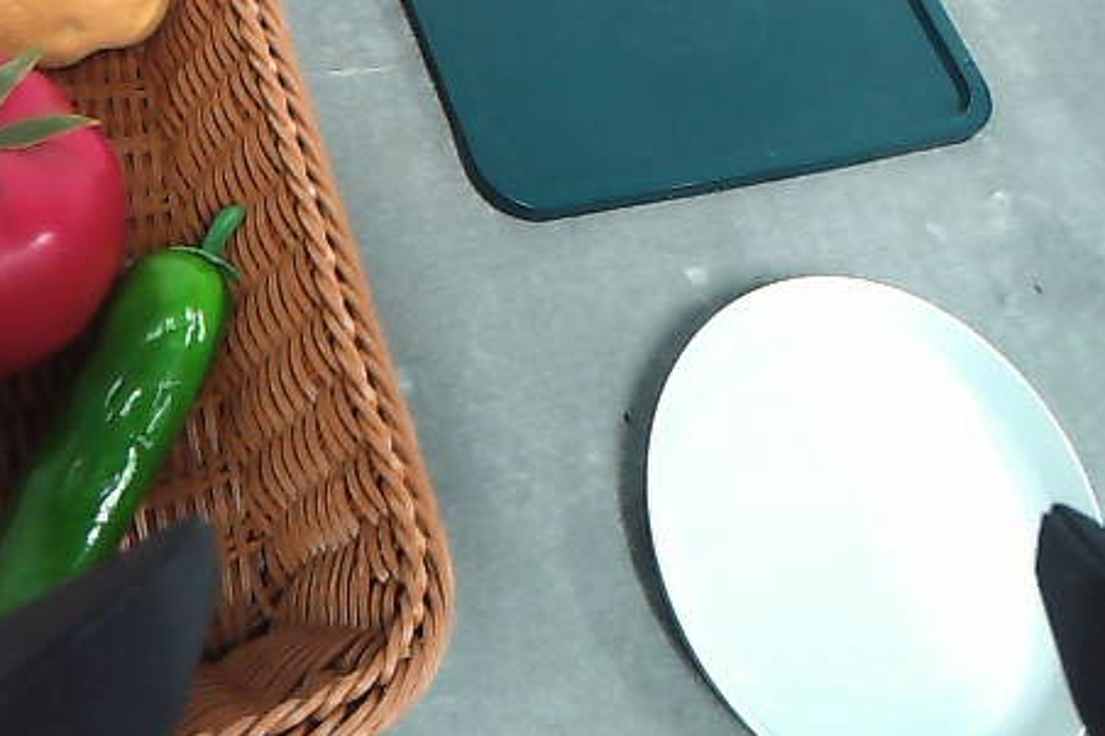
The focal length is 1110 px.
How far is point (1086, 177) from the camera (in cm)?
54.5
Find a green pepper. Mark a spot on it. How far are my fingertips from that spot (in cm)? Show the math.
Where the fingertips would meet: pixel (640, 542), depth ~ 12.3 cm
Green pepper: pixel (138, 385), depth ~ 29.1 cm
Ahead = object depth - fingertip depth = 29.1 - 12.3 = 16.8 cm
Right of the fingertips ~ -13.0 cm
Down from the fingertips ~ -0.1 cm
Distance = sqrt(ahead**2 + right**2 + down**2) = sqrt(16.8**2 + (-13.0)**2 + (-0.1)**2) = 21.2 cm
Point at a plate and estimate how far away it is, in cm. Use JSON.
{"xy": [854, 468], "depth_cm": 40.9}
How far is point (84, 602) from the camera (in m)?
0.10
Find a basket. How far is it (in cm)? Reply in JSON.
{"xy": [301, 463], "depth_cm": 30.1}
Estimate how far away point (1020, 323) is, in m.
0.48
